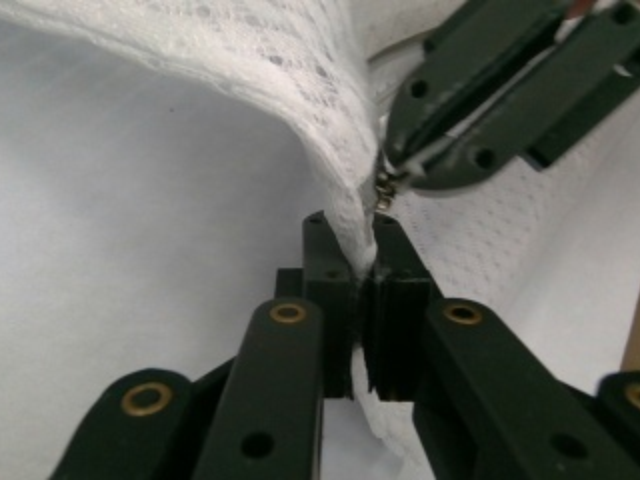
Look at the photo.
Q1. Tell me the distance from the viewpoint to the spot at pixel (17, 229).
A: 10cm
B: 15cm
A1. A

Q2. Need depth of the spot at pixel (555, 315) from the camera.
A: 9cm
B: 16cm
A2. B

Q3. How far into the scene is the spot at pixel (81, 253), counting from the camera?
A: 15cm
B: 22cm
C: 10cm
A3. C

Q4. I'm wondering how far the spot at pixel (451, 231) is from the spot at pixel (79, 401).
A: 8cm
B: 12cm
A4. B

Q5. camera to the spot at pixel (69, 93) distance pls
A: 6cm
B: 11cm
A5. B

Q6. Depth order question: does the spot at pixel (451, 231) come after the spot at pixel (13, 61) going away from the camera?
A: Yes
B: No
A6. A

